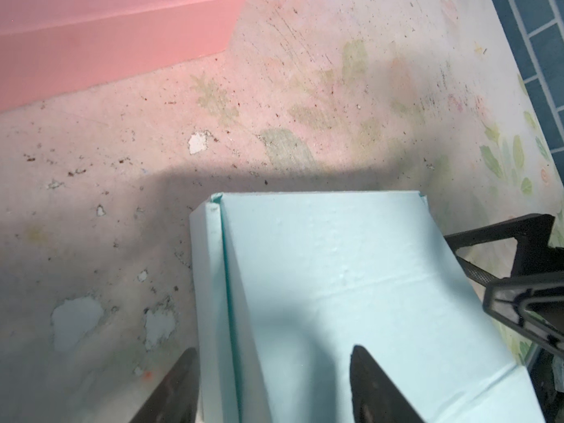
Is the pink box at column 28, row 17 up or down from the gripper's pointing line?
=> up
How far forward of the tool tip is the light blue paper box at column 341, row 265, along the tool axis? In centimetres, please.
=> 4.0 centimetres
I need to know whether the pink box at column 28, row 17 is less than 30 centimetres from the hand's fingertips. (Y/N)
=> Y
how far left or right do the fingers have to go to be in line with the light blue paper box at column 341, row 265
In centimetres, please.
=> 3.3 centimetres right
